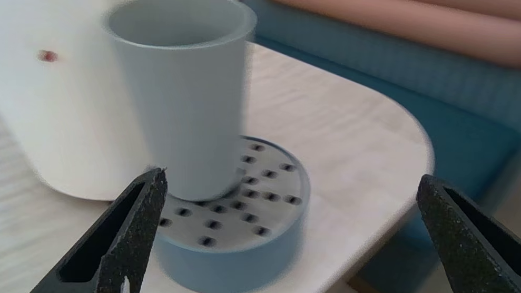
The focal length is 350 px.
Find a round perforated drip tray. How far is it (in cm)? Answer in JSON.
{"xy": [229, 237], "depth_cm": 22.1}
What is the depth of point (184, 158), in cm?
20.9
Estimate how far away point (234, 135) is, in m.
0.216
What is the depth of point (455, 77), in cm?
95.6
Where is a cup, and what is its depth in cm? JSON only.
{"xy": [179, 38], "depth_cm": 21.6}
